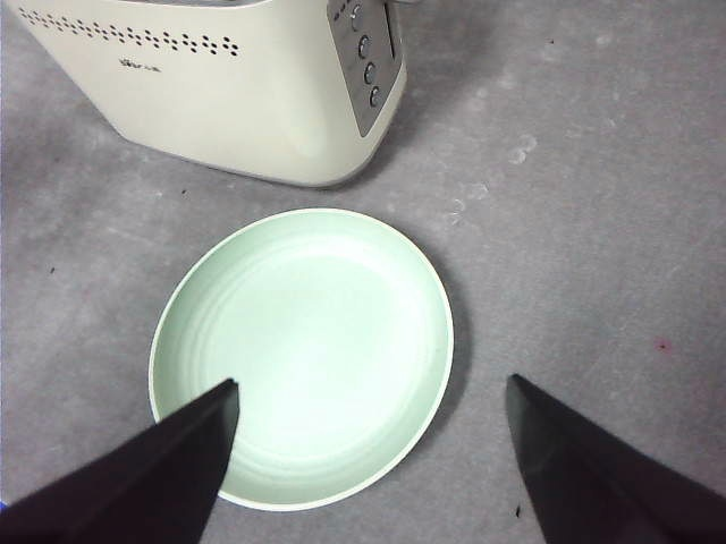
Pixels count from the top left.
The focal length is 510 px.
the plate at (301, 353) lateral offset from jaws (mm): 49 left
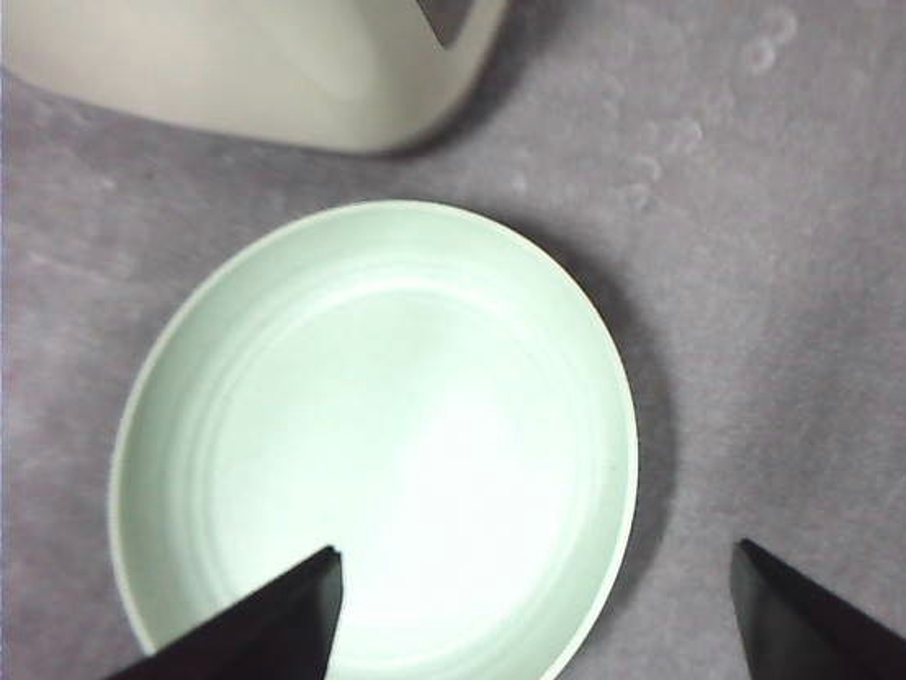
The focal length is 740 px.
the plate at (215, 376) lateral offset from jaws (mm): 129 left
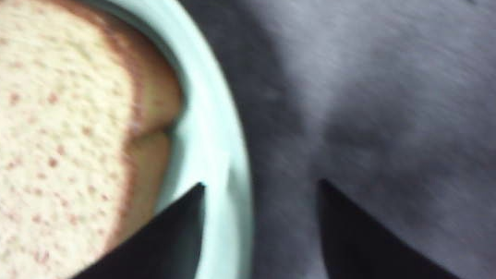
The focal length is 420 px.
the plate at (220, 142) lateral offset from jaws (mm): 14 left
